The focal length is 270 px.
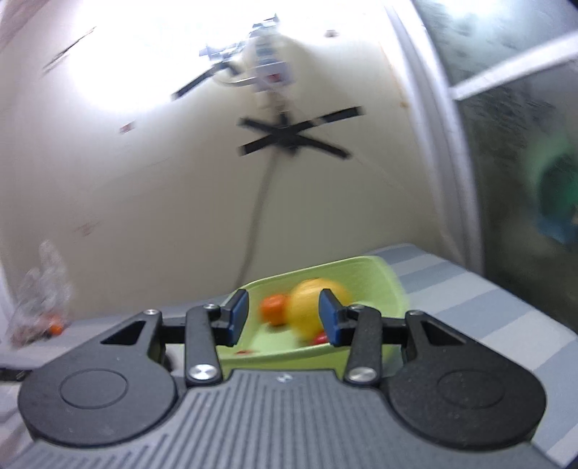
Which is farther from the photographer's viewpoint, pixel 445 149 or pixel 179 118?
pixel 179 118

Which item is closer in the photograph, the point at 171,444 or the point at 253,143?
the point at 171,444

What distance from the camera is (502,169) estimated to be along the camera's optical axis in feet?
1.005

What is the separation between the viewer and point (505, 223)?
0.336 metres

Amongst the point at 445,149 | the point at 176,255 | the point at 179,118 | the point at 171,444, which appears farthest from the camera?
the point at 176,255

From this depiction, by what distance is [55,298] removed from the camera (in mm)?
500

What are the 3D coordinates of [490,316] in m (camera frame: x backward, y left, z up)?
(-0.189, -0.194, -0.078)

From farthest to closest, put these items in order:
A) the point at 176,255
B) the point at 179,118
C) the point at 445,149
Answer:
the point at 176,255 → the point at 179,118 → the point at 445,149

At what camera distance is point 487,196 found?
1.203 ft

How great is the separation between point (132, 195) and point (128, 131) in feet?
0.459

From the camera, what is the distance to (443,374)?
2.01 inches

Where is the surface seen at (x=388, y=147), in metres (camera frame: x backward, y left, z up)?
(-0.472, -0.201, 0.167)

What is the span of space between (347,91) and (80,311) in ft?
2.767

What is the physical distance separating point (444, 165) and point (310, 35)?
366mm

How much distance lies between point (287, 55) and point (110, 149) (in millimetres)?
424

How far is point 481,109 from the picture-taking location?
0.990 ft

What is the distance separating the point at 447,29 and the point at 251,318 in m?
0.529

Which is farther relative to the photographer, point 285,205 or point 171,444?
point 285,205

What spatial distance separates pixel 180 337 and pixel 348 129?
47.6cm

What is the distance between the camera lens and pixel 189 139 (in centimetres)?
48.1

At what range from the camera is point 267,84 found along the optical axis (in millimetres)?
396

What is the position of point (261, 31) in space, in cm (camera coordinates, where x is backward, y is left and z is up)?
(-38.1, 4.0, 36.3)

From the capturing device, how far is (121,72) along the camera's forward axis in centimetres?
45.5
